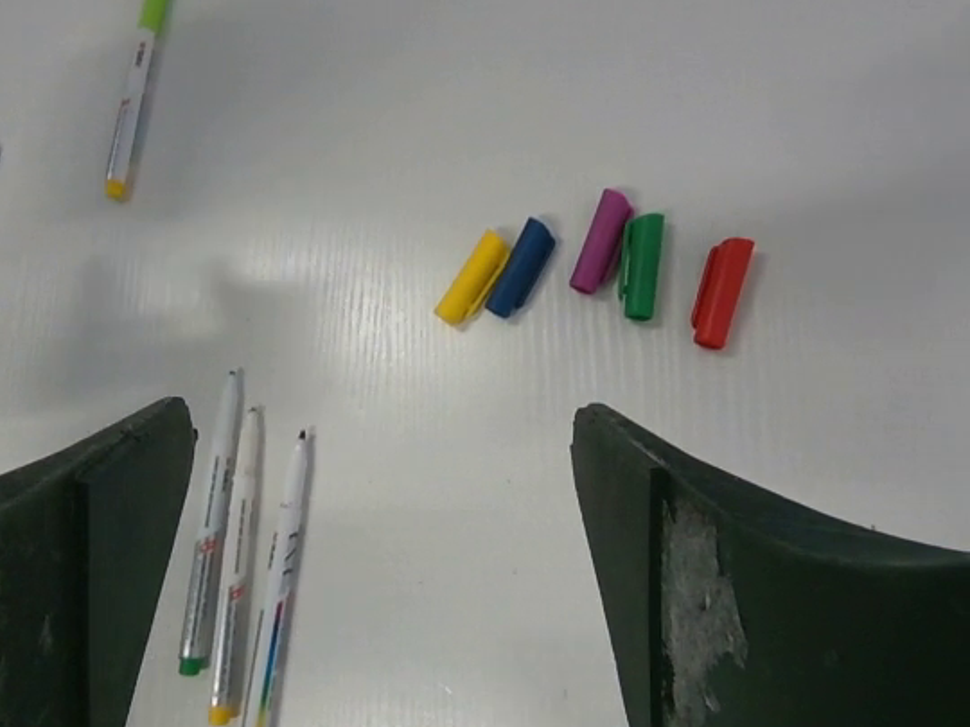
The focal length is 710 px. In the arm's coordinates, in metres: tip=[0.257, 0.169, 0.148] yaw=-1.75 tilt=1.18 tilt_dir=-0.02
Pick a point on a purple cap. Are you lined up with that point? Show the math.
Purple cap: pixel (600, 248)
Spot straight below the gripper: (530, 464)
Error right in the picture ≈ 0.033 m
Error up in the picture ≈ 0.082 m
Picture right, in the arm's axes = (cos(yaw), sin(yaw)) = (cos(-1.75), sin(-1.75)) = (-0.178, -0.984)
Picture up, in the arm's axes = (-sin(yaw), cos(yaw)) = (0.984, -0.178)
Move = error right * picture right + error up * picture up = 0.033 * (-0.178, -0.984) + 0.082 * (0.984, -0.178) = (0.075, -0.047) m
New position = tip + move = (0.257, 0.169) + (0.075, -0.047) = (0.332, 0.122) m
Length of the move = sqrt(0.075^2 + (-0.047)^2) = 0.089 m
Lined up (within 0.02 m)? 0.089 >= 0.02, so no
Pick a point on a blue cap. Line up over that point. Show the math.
Blue cap: pixel (536, 243)
Spot straight below the gripper: (530, 464)
Error right in the picture ≈ 0.008 m
Error up in the picture ≈ 0.088 m
Picture right, in the arm's axes = (cos(yaw), sin(yaw)) = (cos(-1.75), sin(-1.75)) = (-0.178, -0.984)
Picture up, in the arm's axes = (-sin(yaw), cos(yaw)) = (0.984, -0.178)
Move = error right * picture right + error up * picture up = 0.008 * (-0.178, -0.984) + 0.088 * (0.984, -0.178) = (0.085, -0.024) m
New position = tip + move = (0.257, 0.169) + (0.085, -0.024) = (0.342, 0.145) m
Length of the move = sqrt(0.085^2 + (-0.024)^2) = 0.088 m
Lined up already (within 0.02 m)? 0.088 >= 0.02, so no
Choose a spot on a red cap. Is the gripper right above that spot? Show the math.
Red cap: pixel (724, 275)
Spot straight below the gripper: (530, 464)
Error right in the picture ≈ 0.077 m
Error up in the picture ≈ 0.066 m
Picture right, in the arm's axes = (cos(yaw), sin(yaw)) = (cos(-1.75), sin(-1.75)) = (-0.178, -0.984)
Picture up, in the arm's axes = (-sin(yaw), cos(yaw)) = (0.984, -0.178)
Move = error right * picture right + error up * picture up = 0.077 * (-0.178, -0.984) + 0.066 * (0.984, -0.178) = (0.051, -0.088) m
New position = tip + move = (0.257, 0.169) + (0.051, -0.088) = (0.308, 0.081) m
Length of the move = sqrt(0.051^2 + (-0.088)^2) = 0.102 m
Lined up (within 0.02 m)? 0.102 >= 0.02, so no
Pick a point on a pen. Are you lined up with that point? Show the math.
Pen: pixel (209, 543)
Spot straight below the gripper: (530, 464)
Error right in the picture ≈ -0.139 m
Error up in the picture ≈ -0.030 m
Picture right, in the arm's axes = (cos(yaw), sin(yaw)) = (cos(-1.75), sin(-1.75)) = (-0.178, -0.984)
Picture up, in the arm's axes = (-sin(yaw), cos(yaw)) = (0.984, -0.178)
Move = error right * picture right + error up * picture up = -0.139 * (-0.178, -0.984) + (-0.030) * (0.984, -0.178) = (-0.005, 0.142) m
New position = tip + move = (0.257, 0.169) + (-0.005, 0.142) = (0.252, 0.311) m
Length of the move = sqrt((-0.005)^2 + 0.142^2) = 0.142 m
Lined up (within 0.02 m)? 0.142 >= 0.02, so no
